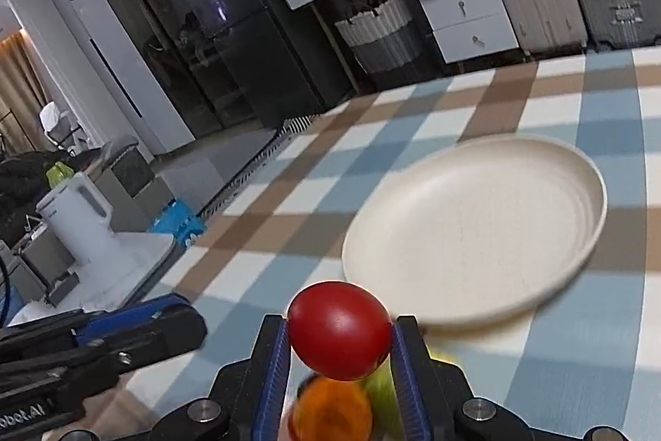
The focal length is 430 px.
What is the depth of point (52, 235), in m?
1.166
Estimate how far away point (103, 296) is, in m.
0.837
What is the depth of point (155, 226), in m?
1.316
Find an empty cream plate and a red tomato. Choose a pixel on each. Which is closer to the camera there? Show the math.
Empty cream plate: at (479, 229), depth ≈ 31.2 cm
Red tomato: at (338, 340), depth ≈ 11.5 cm
Compare the depths: 11.5 < 31.2
Closer: red tomato
